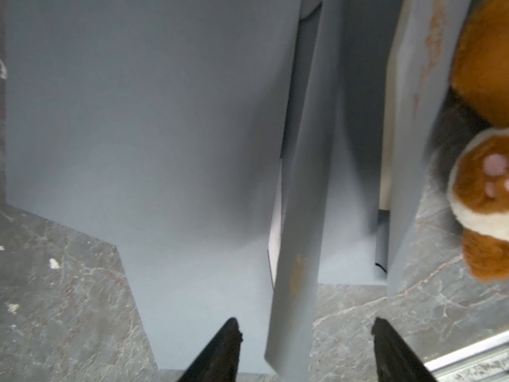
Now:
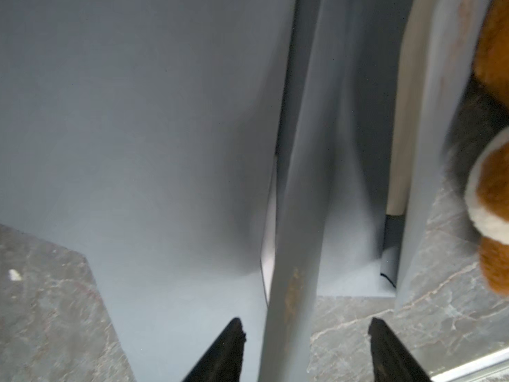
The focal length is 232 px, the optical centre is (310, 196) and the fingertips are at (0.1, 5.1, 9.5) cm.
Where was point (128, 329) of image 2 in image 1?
[151, 314]
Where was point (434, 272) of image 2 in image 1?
[424, 262]
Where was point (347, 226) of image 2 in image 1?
[344, 220]
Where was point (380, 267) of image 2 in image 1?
[374, 258]
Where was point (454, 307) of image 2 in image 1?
[445, 296]
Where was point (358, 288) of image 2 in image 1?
[355, 277]
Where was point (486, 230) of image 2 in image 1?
[466, 223]
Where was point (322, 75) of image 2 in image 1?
[320, 89]
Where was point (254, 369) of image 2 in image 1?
[261, 352]
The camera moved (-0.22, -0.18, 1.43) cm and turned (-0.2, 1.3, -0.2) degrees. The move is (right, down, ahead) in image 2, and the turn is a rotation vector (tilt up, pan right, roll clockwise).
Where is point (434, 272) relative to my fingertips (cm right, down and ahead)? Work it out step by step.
Same point in image 1: (424, 262)
Lens distortion: small
Without the rotation = (424, 262) rotated by (0.2, -1.3, 0.2) degrees = (417, 261)
Disparity in x = 417 - 434 = -17 px
Pixels from centre = 417 - 310 = 107 px
Depth = (focal length * move right - pixels from centre * move ahead) / disparity = (232 * (-0.22) - 107 * 1.43) / (-17) = (-51.04 - 153.01) / (-17) = -204.05 / (-17) = 12.0 cm
Right of the camera ≈ 6.4 cm
Down from the camera ≈ 3.7 cm
Offset = (right, down, depth) - fingertips = (6.4, 3.7, 12.0) - (0.1, 5.1, 9.5) = (6.3, -1.4, 2.5) cm
Would the fingertips close on that exact spot? no
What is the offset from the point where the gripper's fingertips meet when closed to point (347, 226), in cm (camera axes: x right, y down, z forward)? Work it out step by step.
Same point in image 1: (344, 220)
Lens distortion: small
Without the rotation = (344, 220) rotated by (0.2, -1.3, 0.2) degrees = (339, 219)
Disparity in x = 339 - 347 = -8 px, too small to triangulate
Estimated depth ≈ 11.1 cm
Right of the camera = (x - centre x) * depth / focal length = (347 - 310) * 11.1 / 232 = 1.8 cm
Down from the camera = (y - centre y) * depth / focal length = (226 - 196) * 11.1 / 232 = 1.4 cm
Offset = (right, down, depth) - fingertips = (1.8, 1.4, 11.1) - (0.1, 5.1, 9.5) = (1.7, -3.7, 1.6) cm
Would the fingertips close on that exact spot? no
